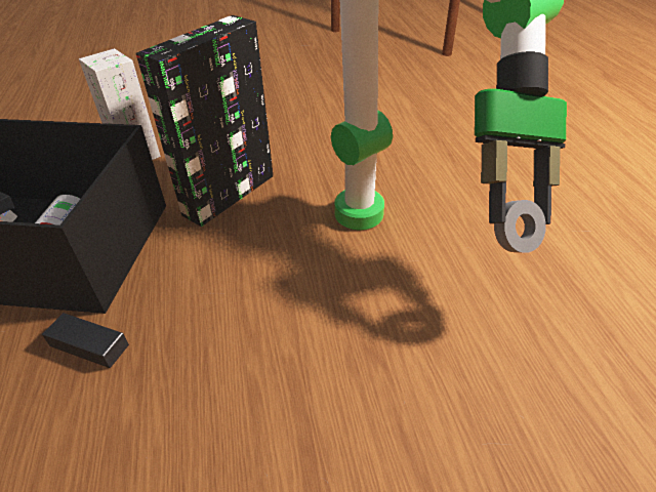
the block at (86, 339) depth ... 66.6 centimeters
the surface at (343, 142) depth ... 76.8 centimeters
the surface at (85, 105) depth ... 123.1 centimeters
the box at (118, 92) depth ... 92.2 centimeters
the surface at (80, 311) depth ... 74.1 centimeters
